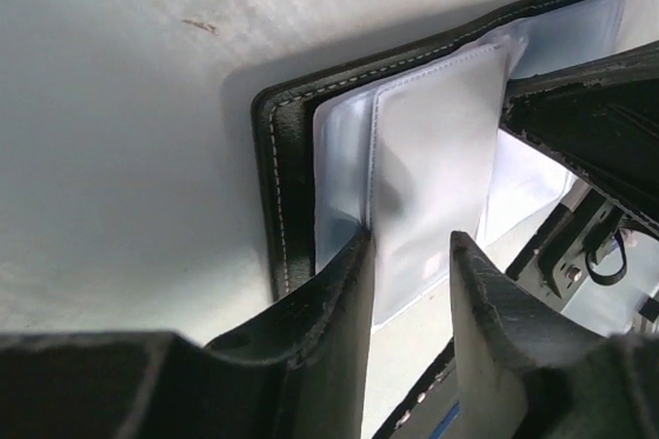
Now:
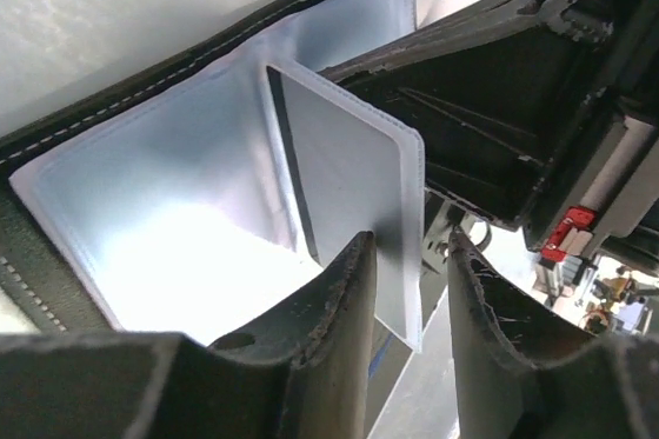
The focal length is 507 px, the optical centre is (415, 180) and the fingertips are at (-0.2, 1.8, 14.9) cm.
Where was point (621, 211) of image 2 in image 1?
out of view
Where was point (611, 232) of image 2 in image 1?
out of view
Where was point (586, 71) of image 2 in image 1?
out of view
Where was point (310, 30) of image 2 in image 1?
[532, 36]
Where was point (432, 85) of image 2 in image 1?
[644, 105]
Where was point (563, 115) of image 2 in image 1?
out of view
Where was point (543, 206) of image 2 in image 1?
out of view
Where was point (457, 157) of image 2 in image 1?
[652, 179]
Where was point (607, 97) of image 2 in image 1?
out of view
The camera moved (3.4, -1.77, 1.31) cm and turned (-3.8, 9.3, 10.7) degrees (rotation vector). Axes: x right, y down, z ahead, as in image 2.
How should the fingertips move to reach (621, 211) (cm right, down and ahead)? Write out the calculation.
In image 1: out of view, so can't triangulate
Depth by eye ≈ 14.1 cm
Right of the camera = (x − centre x) × depth ÷ focal length = (621 − 415) × 14.1 ÷ 507 = 5.7 cm
Down from the camera = (y − centre y) × depth ÷ focal length = (211 − 180) × 14.1 ÷ 507 = 0.9 cm
From the fingertips = (right, down, depth) − fingertips = (5.7, 0.9, 14.1) − (-0.2, 1.8, 14.9) = (5.9, -0.9, -0.8) cm
Between the fingers? no
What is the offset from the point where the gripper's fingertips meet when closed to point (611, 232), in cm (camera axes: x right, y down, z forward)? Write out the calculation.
In image 1: out of view, so can't triangulate
Depth by eye ≈ 14.6 cm
Right of the camera = (x − centre x) × depth ÷ focal length = (611 − 415) × 14.6 ÷ 507 = 5.6 cm
Down from the camera = (y − centre y) × depth ÷ focal length = (232 − 180) × 14.6 ÷ 507 = 1.5 cm
From the fingertips = (right, down, depth) − fingertips = (5.6, 1.5, 14.6) − (-0.2, 1.8, 14.9) = (5.8, -0.3, -0.3) cm
Between the fingers? no
